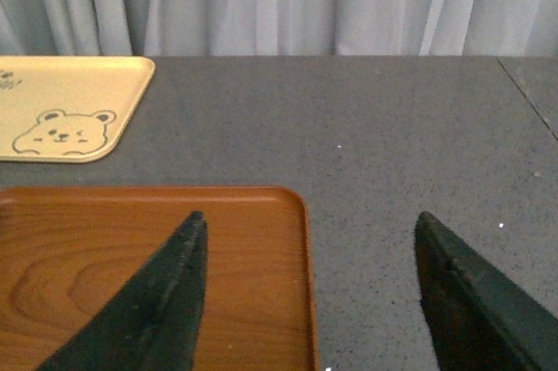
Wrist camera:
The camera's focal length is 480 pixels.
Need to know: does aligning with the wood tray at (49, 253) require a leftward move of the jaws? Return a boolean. True
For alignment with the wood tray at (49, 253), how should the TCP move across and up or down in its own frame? Go 19.6 cm to the left and 22.8 cm down.
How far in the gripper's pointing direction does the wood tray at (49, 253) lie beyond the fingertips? 21.2 cm more.
